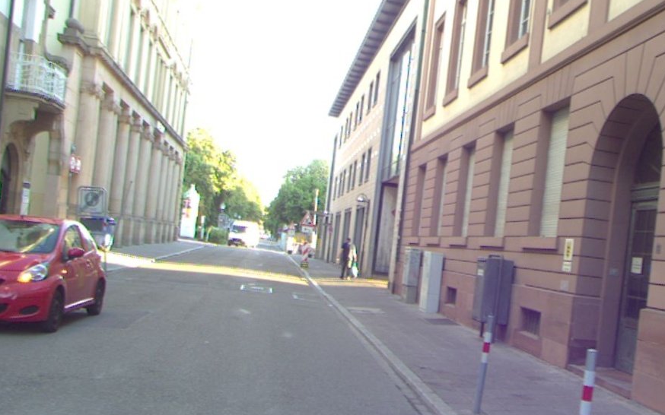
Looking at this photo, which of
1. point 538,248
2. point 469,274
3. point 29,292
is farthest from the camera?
point 469,274

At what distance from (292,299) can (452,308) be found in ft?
16.5

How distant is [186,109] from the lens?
198 ft

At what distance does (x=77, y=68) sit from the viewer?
28.9 m

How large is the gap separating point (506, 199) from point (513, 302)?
2.78 meters

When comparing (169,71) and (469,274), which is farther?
(169,71)

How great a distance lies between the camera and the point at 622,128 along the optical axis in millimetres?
10266

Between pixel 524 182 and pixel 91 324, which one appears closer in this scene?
pixel 91 324

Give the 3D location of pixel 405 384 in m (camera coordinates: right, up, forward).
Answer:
(0.90, -2.10, 9.05)

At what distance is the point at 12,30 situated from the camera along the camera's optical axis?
67.7 ft

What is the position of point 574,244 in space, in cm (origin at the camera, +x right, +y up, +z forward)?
(359, -52, 1073)

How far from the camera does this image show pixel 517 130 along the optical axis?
46.4 feet

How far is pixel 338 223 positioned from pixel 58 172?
80.0 ft

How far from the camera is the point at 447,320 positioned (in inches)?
670

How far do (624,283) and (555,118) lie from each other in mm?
3505

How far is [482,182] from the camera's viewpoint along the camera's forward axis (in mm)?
16167

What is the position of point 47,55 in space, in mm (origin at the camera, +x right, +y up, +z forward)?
(-8754, 4484, 25229)

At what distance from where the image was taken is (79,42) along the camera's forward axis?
2818cm

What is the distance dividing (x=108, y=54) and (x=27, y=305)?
24267 mm

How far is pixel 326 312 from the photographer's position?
58.5ft

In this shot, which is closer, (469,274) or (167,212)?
(469,274)

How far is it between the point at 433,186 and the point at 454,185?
2532mm

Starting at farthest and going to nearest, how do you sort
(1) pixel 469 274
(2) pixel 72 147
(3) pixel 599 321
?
1. (2) pixel 72 147
2. (1) pixel 469 274
3. (3) pixel 599 321
